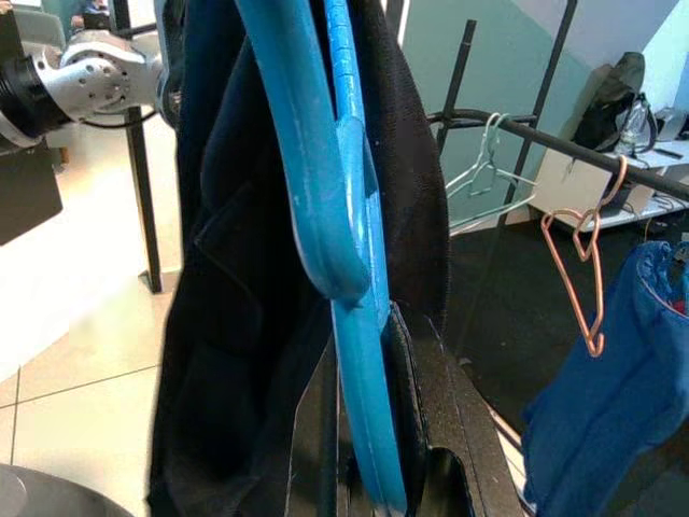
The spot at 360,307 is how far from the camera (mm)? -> 63mm
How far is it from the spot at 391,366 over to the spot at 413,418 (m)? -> 0.012m
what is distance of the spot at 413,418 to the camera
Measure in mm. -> 68mm
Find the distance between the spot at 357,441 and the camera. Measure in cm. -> 6.5cm
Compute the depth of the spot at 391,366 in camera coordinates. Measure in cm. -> 7.8cm
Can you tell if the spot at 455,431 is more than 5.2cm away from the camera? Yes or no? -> yes
